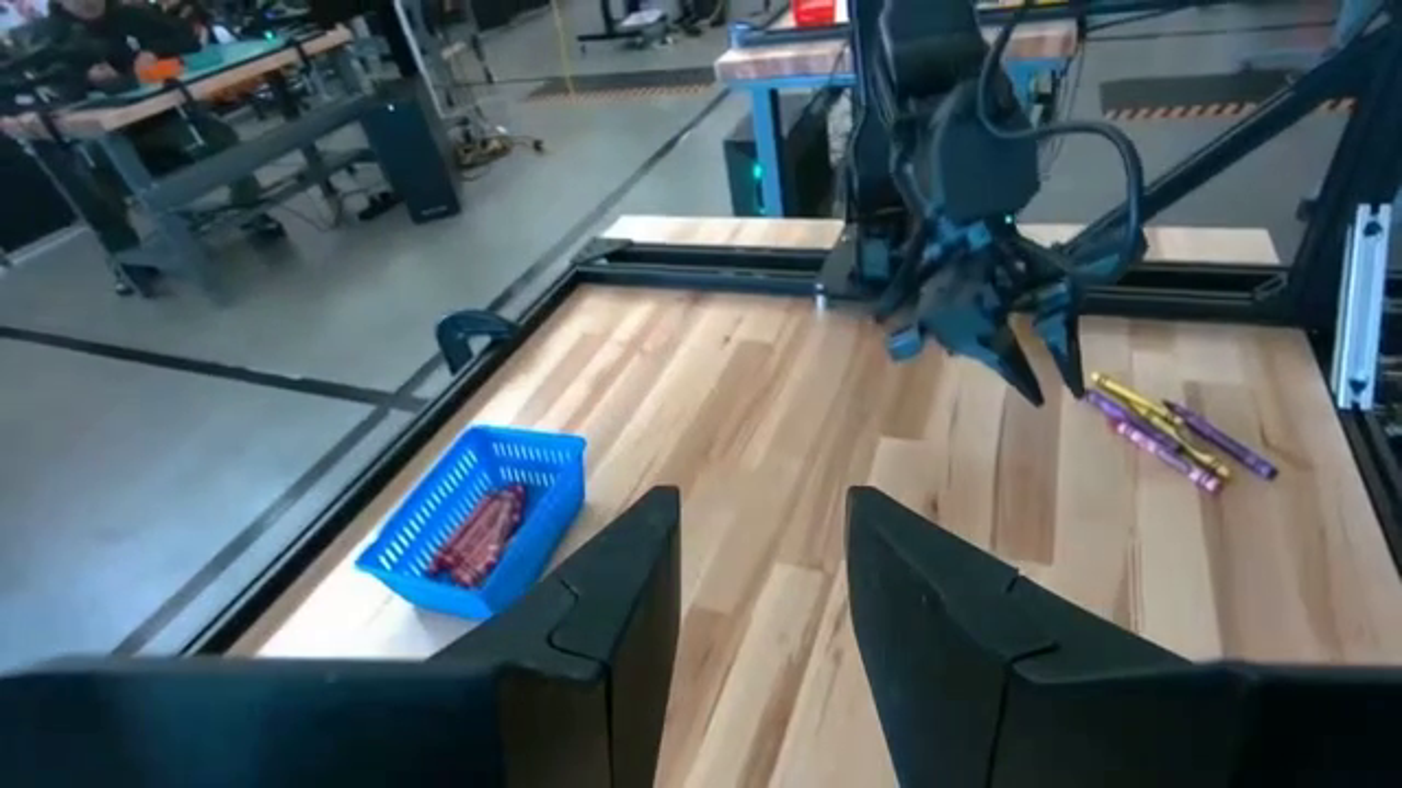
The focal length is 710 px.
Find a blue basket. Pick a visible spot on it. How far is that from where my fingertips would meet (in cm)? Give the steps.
Where the fingertips would meet: pixel (771, 523), depth ≈ 11.0 cm
Blue basket: pixel (498, 456), depth ≈ 59.0 cm
Ahead = object depth - fingertip depth = 59.0 - 11.0 = 48.0 cm
Right of the fingertips ≈ -18.2 cm
Down from the fingertips ≈ 2.8 cm
Distance = sqrt(ahead^2 + right^2 + down^2) = sqrt(48.0^2 + (-18.2)^2 + 2.8^2) = 51.4 cm
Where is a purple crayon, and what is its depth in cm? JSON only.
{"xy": [1194, 423], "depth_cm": 52.5}
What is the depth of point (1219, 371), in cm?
57.2
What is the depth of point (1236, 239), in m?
0.713
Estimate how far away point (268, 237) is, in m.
3.767
